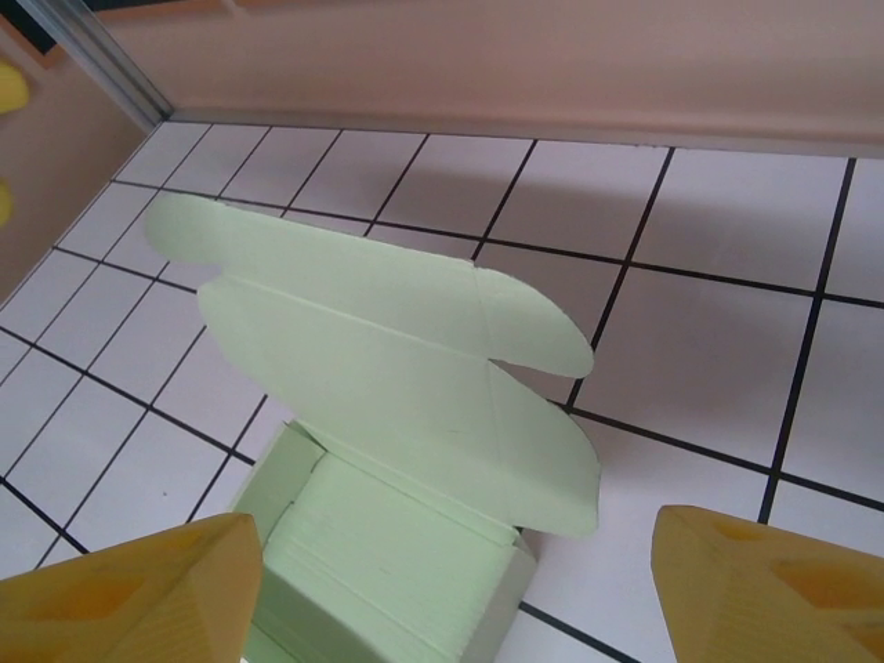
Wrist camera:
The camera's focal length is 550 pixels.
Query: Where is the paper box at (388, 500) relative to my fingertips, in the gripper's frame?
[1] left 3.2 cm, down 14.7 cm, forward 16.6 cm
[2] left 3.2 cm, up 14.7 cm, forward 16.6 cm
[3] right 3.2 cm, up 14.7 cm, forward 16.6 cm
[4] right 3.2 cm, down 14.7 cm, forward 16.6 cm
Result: 1
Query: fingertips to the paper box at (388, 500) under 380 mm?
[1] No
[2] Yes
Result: 2
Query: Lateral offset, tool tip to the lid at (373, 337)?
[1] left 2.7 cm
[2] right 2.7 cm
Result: 1
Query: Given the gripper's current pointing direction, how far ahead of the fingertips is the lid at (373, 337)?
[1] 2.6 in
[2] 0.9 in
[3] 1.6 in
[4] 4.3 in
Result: 4
